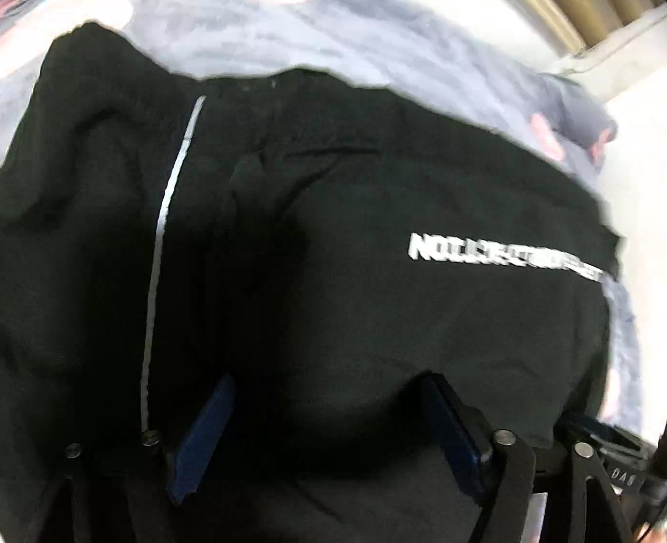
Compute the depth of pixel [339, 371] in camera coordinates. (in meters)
0.105 meters.
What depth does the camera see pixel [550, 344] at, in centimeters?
12.8 centimeters.
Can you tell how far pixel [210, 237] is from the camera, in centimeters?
12.1 centimeters.
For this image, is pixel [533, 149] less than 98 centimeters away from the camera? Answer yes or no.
Yes.
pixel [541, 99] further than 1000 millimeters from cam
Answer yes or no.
No.
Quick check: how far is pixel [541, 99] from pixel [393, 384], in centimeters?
84.1 centimeters.
